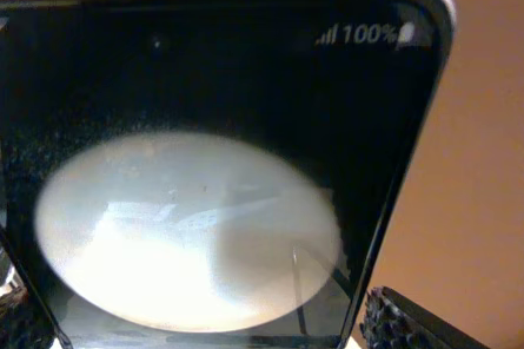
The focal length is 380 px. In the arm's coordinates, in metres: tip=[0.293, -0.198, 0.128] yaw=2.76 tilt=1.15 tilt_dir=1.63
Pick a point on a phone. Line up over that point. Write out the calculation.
Phone: pixel (176, 113)
Spot straight below the gripper: (213, 304)
Error right in the picture ≈ 0.021 m, ignoring height (the point only appears left of the landing spot because of the viewpoint)
Error up in the picture ≈ 0.042 m
Picture right, in the arm's axes = (cos(yaw), sin(yaw)) = (cos(2.76), sin(2.76)) = (-0.928, 0.372)
Picture up, in the arm's axes = (-sin(yaw), cos(yaw)) = (-0.372, -0.928)
Move = error right × picture right + error up × picture up = 0.021 × (-0.928, 0.372) + 0.042 × (-0.372, -0.928) = (-0.035, -0.031) m
Target = tip + move = (0.293, -0.198) + (-0.035, -0.031) = (0.258, -0.229) m
Length of the move = √((-0.035)² + (-0.031)²) = 0.047 m
Already lined up (within 0.02 m)? 0.047 ≥ 0.02, so no
